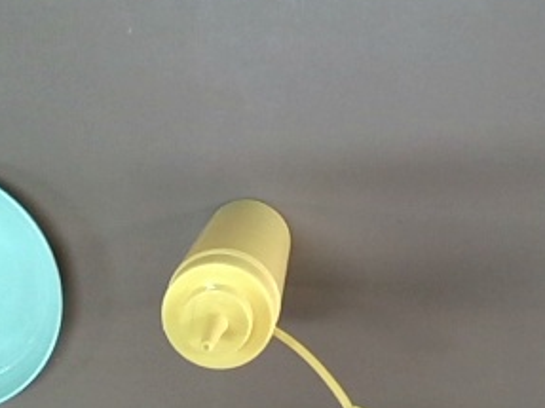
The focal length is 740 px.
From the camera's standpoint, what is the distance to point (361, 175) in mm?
538

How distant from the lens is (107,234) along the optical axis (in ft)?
1.847

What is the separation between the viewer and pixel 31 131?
1.808 feet

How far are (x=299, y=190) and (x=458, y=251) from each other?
12.7 cm

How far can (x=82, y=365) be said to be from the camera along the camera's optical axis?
0.587 metres

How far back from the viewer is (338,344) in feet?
1.861

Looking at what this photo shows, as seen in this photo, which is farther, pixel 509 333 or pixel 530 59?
pixel 509 333

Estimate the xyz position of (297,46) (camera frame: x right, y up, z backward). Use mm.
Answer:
(18, 112, -523)

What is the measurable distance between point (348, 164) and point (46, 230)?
0.235 meters

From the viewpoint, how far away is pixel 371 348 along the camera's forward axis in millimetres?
565

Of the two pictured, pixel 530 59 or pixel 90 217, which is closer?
pixel 530 59

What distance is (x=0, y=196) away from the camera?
546 mm

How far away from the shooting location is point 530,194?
20.91 inches

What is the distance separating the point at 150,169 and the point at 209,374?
0.552 ft

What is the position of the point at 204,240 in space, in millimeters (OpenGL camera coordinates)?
(-42, -22, -458)

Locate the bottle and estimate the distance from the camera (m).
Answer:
[225,285], 0.389 m

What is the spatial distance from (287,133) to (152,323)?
0.597ft
